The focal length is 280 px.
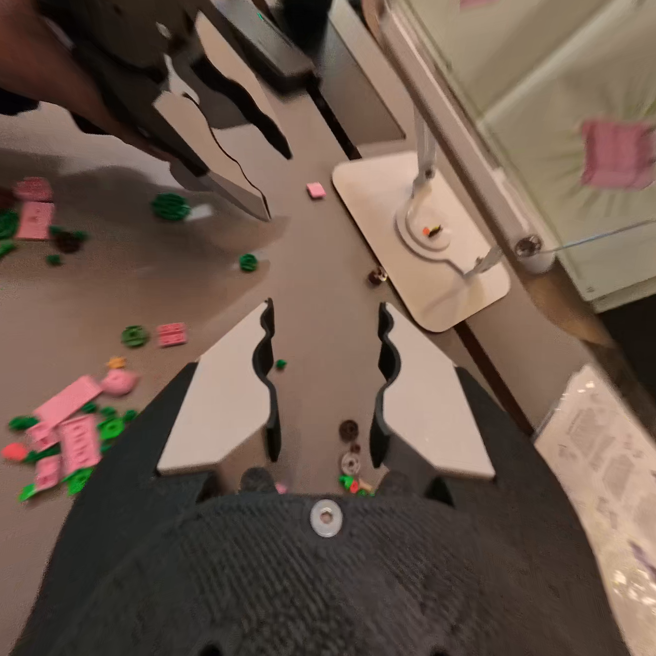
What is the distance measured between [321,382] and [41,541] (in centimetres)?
19.2

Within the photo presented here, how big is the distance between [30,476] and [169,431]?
17.9 cm

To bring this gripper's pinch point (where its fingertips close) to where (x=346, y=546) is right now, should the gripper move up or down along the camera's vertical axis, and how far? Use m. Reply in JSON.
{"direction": "down", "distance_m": 0.051}

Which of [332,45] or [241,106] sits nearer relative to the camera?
[241,106]

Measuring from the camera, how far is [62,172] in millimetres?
227

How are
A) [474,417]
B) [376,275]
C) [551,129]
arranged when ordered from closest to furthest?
[474,417] → [551,129] → [376,275]

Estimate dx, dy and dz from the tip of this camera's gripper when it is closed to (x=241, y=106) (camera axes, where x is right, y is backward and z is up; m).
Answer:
(-0.066, -0.055, 0.152)

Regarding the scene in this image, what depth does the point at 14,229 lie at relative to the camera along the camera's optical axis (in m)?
0.202

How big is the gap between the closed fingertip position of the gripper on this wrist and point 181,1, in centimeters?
19.4

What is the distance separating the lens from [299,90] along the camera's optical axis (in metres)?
0.348

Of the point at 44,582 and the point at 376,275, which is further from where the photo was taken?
the point at 376,275

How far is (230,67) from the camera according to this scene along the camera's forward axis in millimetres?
187

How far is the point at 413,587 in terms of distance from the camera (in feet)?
0.138

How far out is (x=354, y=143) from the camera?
1.148 ft

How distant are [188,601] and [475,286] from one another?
359 mm

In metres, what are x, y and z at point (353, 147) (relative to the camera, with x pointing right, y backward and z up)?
(0.033, -0.352, 0.231)

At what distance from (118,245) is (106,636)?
0.256m

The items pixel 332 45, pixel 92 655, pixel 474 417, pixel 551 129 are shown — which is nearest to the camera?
pixel 92 655

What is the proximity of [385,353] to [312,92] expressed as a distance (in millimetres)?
415

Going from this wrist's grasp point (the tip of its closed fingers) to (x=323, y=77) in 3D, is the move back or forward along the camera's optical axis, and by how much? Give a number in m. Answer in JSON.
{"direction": "forward", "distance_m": 0.220}

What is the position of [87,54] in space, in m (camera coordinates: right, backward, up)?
(-0.113, -0.130, 0.129)

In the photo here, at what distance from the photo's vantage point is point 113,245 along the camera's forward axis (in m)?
0.221

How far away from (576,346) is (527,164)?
30.7 centimetres

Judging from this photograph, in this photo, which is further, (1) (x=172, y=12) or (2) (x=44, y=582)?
(1) (x=172, y=12)

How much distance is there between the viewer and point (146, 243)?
22.9 centimetres

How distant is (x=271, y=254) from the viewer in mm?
263

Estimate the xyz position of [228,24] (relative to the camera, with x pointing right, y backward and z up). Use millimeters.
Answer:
(-115, -319, 352)
